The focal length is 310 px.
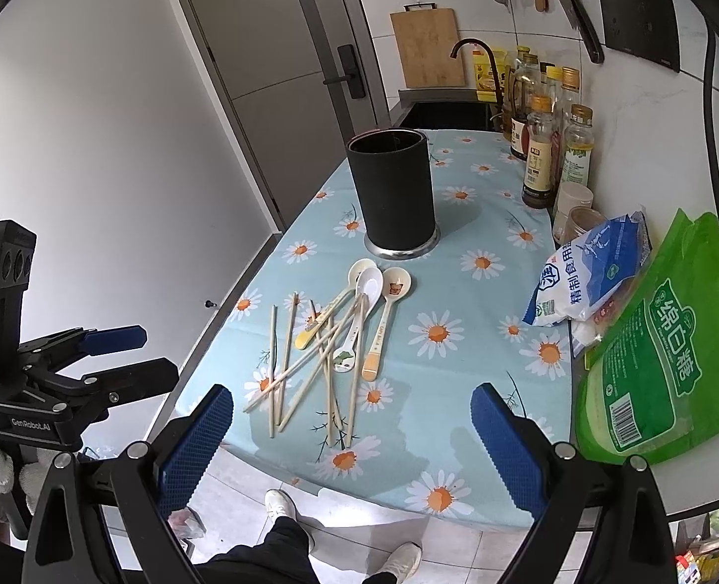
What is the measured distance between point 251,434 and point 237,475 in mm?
1081

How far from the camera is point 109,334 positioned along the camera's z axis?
0.175 m

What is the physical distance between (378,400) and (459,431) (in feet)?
0.297

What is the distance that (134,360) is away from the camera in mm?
1187

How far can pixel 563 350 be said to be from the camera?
28.7cm

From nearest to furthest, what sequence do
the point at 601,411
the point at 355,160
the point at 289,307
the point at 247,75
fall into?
the point at 601,411
the point at 355,160
the point at 289,307
the point at 247,75

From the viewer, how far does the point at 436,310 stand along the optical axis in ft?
1.204

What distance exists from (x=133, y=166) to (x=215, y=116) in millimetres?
609

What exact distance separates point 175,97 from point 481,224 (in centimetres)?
163.3

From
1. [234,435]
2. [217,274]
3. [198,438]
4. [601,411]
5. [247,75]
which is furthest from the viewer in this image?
[217,274]

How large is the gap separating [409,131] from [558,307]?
304 millimetres

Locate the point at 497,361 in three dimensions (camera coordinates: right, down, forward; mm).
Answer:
(151, 74, 302)

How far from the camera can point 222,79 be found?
49.69 inches

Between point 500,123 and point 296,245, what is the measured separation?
742mm

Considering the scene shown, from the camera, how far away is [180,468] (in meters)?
0.065

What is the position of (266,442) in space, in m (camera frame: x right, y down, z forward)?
(-0.101, 0.164, 0.293)

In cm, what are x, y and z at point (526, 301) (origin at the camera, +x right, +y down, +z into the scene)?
(21.1, 1.1, 34.3)

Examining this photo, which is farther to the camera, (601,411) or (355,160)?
(355,160)

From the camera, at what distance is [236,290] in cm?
183.7

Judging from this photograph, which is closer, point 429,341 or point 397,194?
point 429,341

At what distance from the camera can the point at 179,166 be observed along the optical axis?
1.305 metres

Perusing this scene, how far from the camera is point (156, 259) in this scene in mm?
1286
